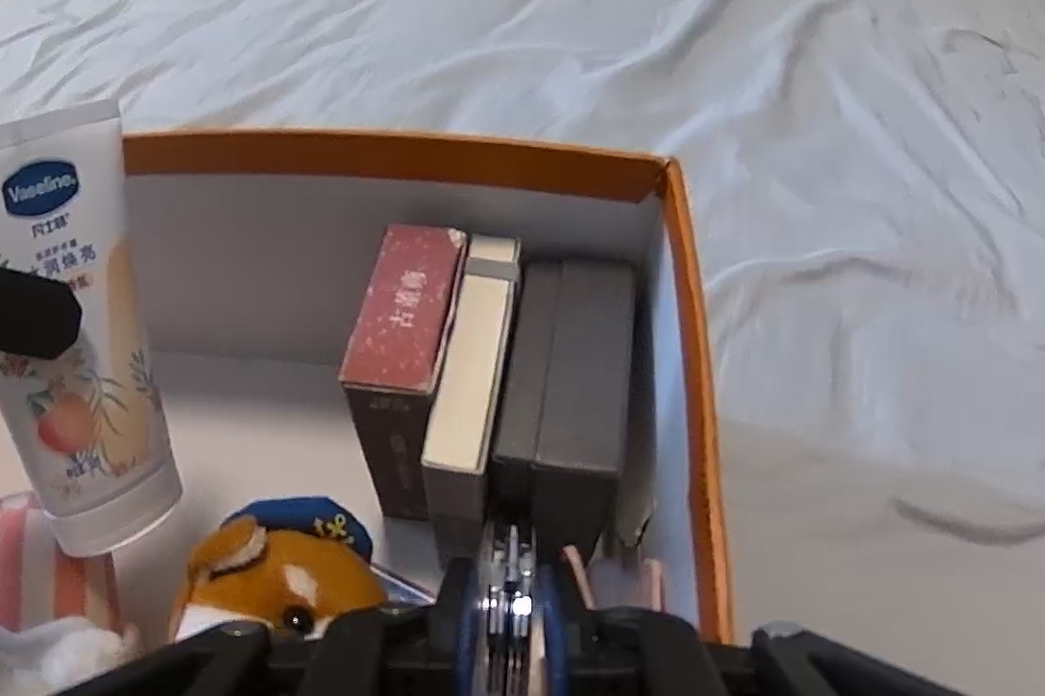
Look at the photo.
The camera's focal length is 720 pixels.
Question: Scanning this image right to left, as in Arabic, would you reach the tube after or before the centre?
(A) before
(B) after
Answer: B

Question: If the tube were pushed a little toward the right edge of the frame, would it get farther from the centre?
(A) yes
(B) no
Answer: B

